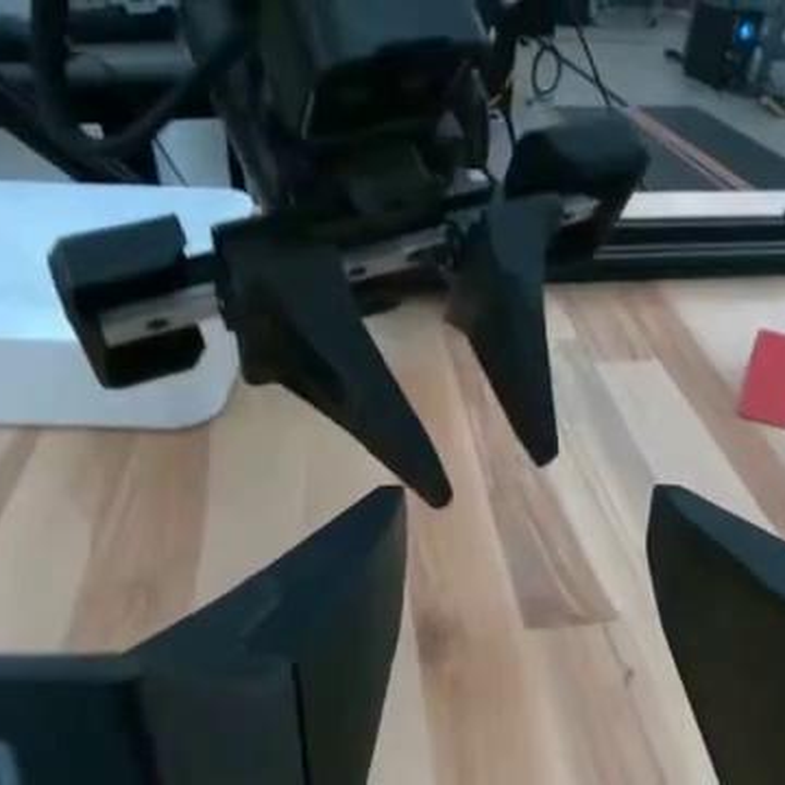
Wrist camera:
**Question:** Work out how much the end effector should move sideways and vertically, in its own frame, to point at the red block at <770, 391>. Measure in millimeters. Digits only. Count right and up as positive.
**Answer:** 167, -85

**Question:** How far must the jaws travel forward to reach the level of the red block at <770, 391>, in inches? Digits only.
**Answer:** 11.4

